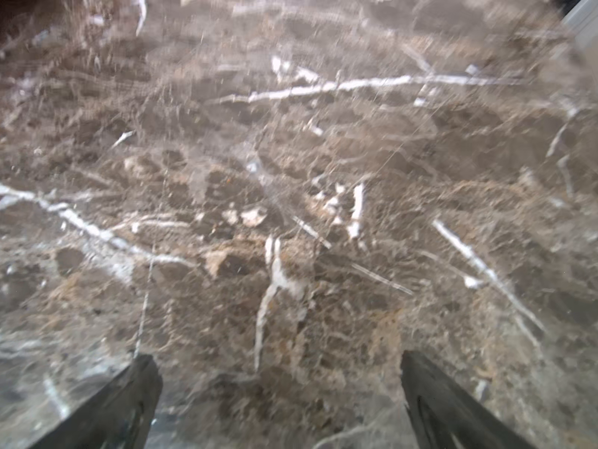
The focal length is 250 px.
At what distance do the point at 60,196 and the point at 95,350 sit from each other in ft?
0.311

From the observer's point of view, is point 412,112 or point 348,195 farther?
point 412,112

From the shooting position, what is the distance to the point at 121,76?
7.49 inches

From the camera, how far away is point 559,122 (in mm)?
234

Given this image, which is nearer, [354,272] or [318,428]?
[318,428]

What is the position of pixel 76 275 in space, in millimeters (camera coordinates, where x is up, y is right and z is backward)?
(-28, -130, -136)

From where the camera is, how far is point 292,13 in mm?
243

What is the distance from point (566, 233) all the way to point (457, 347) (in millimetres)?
121

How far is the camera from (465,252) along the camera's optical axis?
0.582 feet

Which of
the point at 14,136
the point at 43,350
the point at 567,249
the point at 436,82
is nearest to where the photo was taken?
the point at 43,350

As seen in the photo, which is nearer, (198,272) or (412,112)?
(198,272)

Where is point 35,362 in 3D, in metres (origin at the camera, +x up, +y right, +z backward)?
(-0.067, -0.137, -0.120)

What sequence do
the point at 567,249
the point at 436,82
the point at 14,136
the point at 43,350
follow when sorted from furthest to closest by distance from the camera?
the point at 436,82
the point at 567,249
the point at 14,136
the point at 43,350

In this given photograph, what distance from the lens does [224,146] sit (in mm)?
181

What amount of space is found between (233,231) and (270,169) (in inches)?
1.98

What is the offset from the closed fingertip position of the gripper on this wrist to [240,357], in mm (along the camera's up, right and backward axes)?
(-18, -25, -40)

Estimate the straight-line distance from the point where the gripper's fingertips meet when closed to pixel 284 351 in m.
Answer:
0.047

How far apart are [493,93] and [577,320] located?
6.96 inches

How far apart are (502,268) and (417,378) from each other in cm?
13.2

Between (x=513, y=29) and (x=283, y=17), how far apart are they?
0.238m

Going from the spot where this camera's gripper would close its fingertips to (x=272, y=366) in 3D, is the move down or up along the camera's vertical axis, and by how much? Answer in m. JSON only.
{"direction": "down", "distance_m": 0.022}

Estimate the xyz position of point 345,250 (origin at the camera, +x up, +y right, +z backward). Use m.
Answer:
(-0.015, 0.030, -0.166)

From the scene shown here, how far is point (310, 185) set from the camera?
0.179m

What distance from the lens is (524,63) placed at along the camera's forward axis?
0.846 feet

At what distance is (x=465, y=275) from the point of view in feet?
0.563

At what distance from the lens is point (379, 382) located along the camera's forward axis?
142 millimetres

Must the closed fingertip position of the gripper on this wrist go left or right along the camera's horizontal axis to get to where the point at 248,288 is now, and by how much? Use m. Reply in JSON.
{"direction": "left", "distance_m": 0.024}
